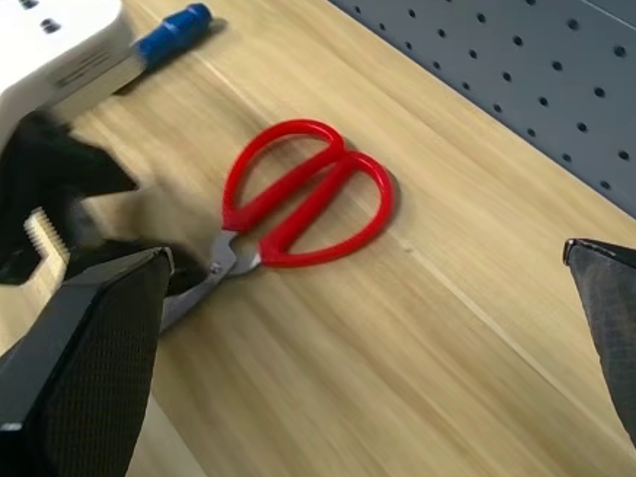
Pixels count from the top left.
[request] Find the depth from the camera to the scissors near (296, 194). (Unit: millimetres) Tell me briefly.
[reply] 308 mm.
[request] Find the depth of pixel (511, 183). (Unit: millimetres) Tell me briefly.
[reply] 305 mm.
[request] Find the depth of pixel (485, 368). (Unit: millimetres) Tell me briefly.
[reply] 255 mm.
